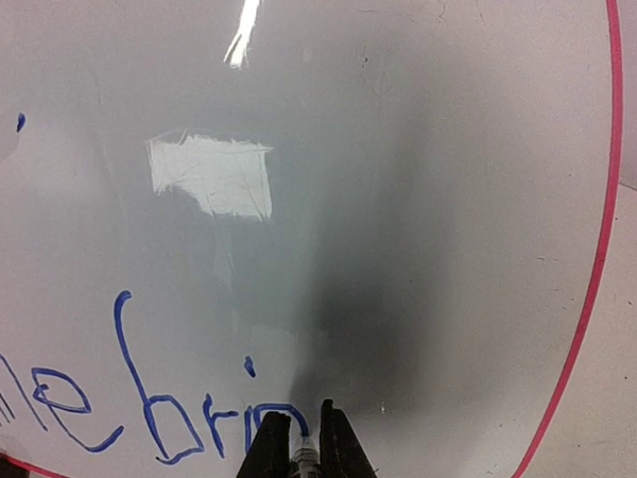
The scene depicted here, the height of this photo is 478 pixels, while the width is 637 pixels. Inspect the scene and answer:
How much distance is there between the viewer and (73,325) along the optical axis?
0.124 meters

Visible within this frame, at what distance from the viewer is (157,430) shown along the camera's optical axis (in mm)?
140

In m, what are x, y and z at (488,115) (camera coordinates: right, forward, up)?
(0.056, 0.106, 0.040)

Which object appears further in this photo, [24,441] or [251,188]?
[24,441]

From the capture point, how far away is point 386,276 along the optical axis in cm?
12.1

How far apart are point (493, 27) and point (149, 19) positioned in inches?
4.42

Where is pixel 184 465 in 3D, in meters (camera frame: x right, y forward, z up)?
(-0.065, 0.147, -0.111)

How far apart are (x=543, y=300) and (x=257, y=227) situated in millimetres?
113

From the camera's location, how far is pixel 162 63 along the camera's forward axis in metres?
0.099

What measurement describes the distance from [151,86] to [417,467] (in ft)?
0.644

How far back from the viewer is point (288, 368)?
0.428ft

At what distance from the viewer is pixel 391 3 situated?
96mm

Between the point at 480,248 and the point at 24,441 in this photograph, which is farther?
the point at 24,441

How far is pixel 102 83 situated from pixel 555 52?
15.7cm

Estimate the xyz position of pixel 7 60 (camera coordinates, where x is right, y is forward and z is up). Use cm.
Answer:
(-11.9, 9.3, 7.0)

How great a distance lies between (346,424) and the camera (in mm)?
81

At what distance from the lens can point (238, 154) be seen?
0.109 m

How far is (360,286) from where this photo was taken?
0.122 m

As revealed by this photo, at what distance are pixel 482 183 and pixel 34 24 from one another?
17.2 centimetres

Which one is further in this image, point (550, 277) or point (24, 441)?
point (24, 441)

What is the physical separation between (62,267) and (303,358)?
0.100 meters
